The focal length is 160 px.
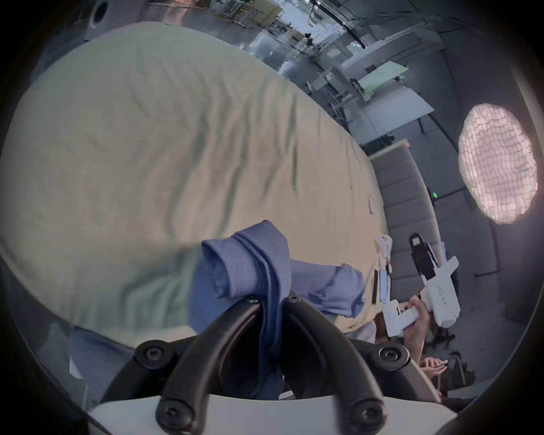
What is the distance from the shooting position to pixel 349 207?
0.59 metres

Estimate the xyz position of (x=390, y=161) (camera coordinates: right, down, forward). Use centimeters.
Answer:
(91.4, -44.1, 98.4)

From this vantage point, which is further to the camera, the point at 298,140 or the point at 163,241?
the point at 298,140

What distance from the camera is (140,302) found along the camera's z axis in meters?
0.15

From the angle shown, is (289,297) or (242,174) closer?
(289,297)

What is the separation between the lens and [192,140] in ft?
0.85

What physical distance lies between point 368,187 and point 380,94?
139.35 inches

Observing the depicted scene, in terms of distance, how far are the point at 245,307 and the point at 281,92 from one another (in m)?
0.75

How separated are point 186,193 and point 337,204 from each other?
46.7 centimetres

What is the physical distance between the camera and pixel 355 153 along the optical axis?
2.937 ft

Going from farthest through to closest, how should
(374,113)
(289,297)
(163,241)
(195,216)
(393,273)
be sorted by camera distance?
(374,113)
(393,273)
(195,216)
(163,241)
(289,297)

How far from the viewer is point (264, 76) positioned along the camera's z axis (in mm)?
522

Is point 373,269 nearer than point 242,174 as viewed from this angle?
No

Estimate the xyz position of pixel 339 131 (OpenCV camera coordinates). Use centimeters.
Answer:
(41.5, -53.7, 85.1)

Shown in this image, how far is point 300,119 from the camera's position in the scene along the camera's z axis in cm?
55.8

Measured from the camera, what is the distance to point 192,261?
0.21m

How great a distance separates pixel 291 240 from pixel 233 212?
5.54 inches

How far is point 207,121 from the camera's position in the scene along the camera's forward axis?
0.29m

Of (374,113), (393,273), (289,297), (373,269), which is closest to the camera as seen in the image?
(289,297)

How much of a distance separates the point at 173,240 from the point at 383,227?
1.06 m

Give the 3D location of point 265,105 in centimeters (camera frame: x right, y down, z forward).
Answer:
(-2.1, -36.5, 44.1)

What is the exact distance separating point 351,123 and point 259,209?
374.3 cm

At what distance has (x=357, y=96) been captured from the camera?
234.0 cm
